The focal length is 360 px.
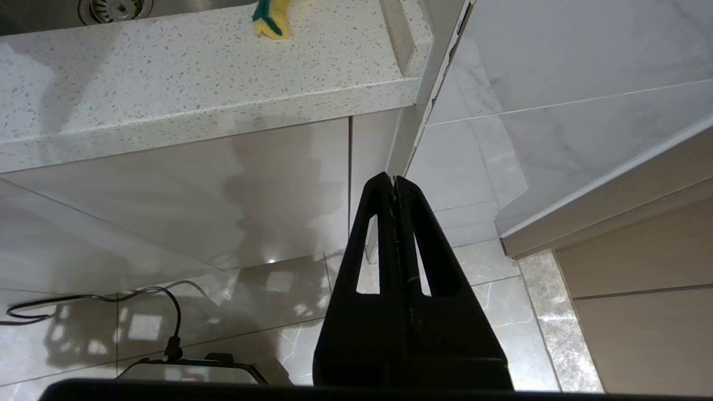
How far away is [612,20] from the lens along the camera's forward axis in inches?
10.34

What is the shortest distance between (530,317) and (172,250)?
39.05 inches

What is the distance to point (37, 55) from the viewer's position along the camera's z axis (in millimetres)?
285

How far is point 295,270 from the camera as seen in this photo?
1.052 m

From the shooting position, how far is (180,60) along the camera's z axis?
29.1cm

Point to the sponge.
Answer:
(272, 16)

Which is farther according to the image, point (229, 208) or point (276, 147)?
point (229, 208)

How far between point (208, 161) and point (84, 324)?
3.110 feet

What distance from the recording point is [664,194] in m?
0.603

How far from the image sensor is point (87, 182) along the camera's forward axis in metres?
0.385

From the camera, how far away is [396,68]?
0.979 feet

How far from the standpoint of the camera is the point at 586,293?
1.029 meters

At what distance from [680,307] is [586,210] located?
0.293 metres

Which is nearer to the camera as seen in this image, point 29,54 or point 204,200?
point 29,54

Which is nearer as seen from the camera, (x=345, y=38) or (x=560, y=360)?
(x=345, y=38)

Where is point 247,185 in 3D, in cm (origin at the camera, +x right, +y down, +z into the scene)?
(-14.9, -2.3, 47.8)

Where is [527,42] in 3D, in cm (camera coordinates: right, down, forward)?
(12.7, -12.1, 26.8)

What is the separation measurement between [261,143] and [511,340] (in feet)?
3.267
